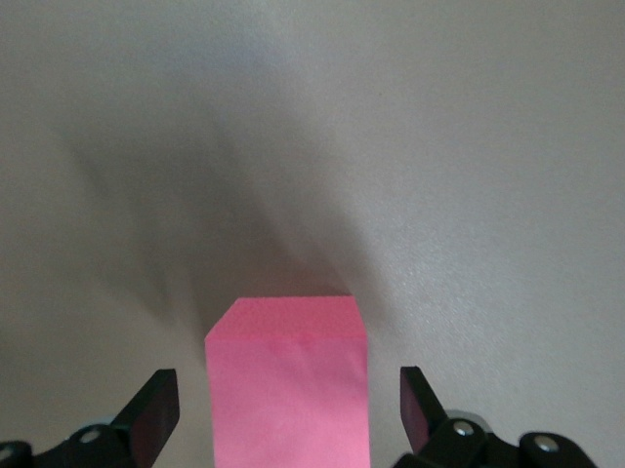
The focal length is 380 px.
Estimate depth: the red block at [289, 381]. 13.4 cm
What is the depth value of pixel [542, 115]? 18.2 cm
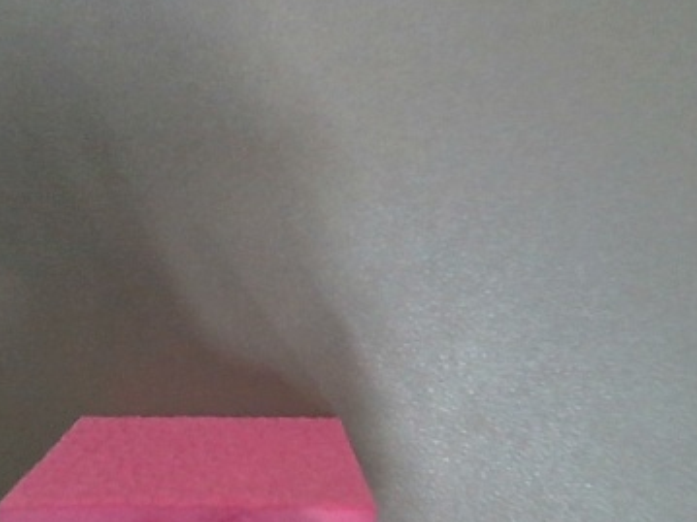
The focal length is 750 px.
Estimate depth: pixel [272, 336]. 17.1 cm
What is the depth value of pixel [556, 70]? 17.4 cm
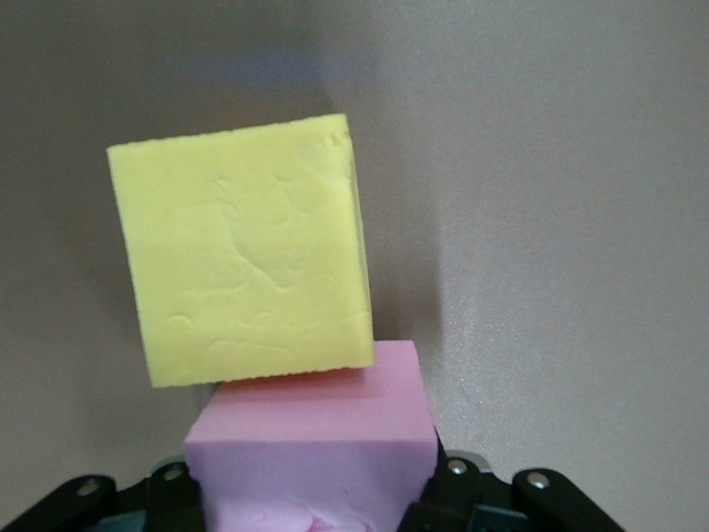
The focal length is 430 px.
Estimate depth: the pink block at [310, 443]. 9.8 cm
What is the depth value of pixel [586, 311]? 17.1 cm
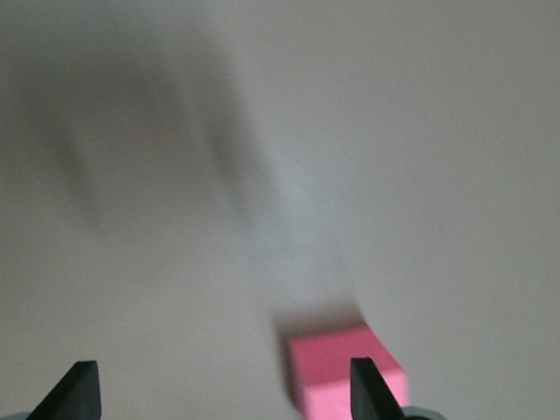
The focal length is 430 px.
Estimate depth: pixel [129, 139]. 26.3 cm
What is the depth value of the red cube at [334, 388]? 25.5 cm
